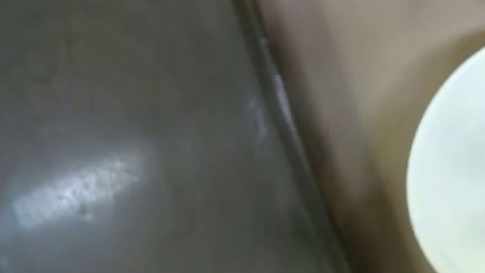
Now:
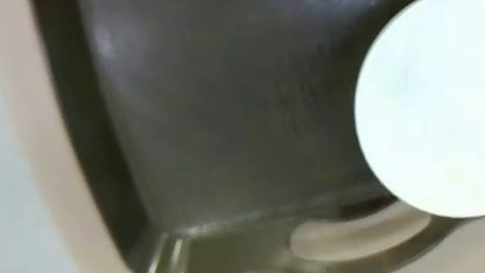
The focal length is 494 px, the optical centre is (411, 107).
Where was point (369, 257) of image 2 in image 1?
out of view
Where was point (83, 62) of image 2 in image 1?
out of view
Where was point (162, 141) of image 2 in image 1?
out of view
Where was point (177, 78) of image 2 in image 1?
out of view
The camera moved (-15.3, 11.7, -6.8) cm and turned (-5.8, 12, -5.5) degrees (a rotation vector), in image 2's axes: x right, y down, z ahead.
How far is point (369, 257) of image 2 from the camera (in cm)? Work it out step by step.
In image 1: out of view, so can't triangulate
Depth by eye ≈ 28.9 cm
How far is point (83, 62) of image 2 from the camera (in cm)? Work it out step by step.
In image 1: out of view, so can't triangulate
Depth by eye ≈ 22.2 cm
